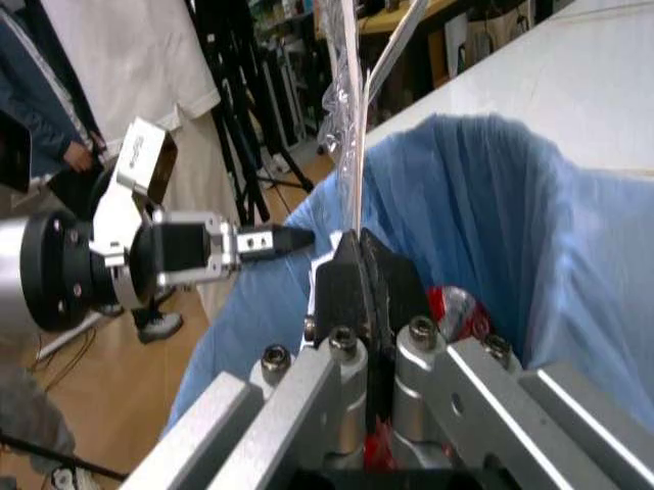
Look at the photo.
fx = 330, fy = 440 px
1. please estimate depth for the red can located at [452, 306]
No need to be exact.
It's 7 inches away.
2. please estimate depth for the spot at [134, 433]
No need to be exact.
It's 54 inches away.
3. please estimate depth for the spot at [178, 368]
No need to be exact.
It's 62 inches away.
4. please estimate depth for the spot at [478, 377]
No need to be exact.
It's 3 inches away.
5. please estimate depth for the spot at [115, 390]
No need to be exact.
It's 63 inches away.
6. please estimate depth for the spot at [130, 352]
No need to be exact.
It's 70 inches away.
